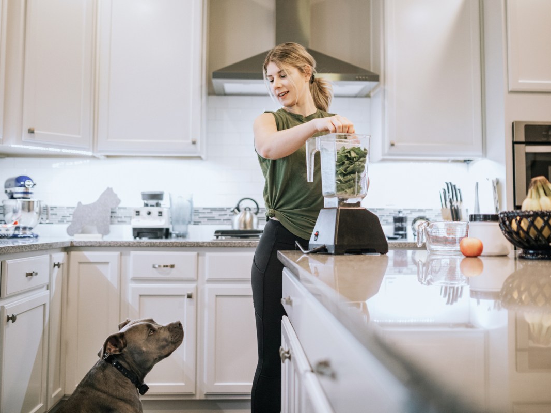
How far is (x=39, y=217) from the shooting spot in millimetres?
2669

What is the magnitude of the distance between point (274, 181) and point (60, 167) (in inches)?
81.0

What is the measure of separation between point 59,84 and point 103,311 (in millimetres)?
1313

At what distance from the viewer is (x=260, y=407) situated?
1.42 metres

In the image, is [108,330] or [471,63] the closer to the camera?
[108,330]

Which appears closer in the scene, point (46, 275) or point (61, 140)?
point (46, 275)

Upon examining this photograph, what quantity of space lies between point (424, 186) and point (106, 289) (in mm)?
2135

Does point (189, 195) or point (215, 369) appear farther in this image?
point (189, 195)

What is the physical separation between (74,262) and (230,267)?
83cm

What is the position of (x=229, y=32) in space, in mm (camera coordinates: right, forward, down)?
(-324, 3281, -1216)

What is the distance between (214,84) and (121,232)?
44.6 inches

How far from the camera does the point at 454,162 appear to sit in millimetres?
3229

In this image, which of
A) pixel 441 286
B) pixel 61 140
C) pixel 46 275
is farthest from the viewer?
pixel 61 140

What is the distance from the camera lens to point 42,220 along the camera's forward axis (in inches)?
119

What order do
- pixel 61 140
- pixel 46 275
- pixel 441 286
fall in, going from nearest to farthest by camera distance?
pixel 441 286
pixel 46 275
pixel 61 140

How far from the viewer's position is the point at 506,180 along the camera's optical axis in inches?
103

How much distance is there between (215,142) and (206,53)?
0.58 m

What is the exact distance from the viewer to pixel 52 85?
2.66m

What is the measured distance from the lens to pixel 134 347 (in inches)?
65.7

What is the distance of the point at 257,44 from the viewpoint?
328 centimetres

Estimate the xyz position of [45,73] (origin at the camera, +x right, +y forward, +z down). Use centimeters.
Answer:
(-130, 264, -75)

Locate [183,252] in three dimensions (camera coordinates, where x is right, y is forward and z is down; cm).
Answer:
(-49, 248, 24)

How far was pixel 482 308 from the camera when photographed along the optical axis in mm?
459
